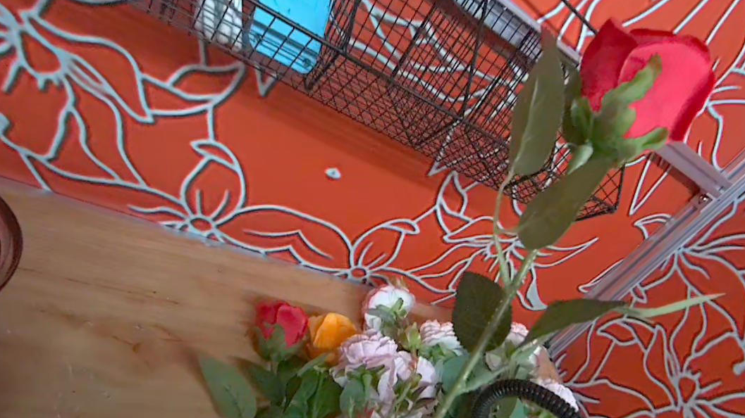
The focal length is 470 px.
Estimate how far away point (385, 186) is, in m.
0.632
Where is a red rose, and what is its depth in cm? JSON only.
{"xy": [276, 314], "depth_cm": 50.6}
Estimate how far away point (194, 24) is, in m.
0.323
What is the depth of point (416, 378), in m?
0.552
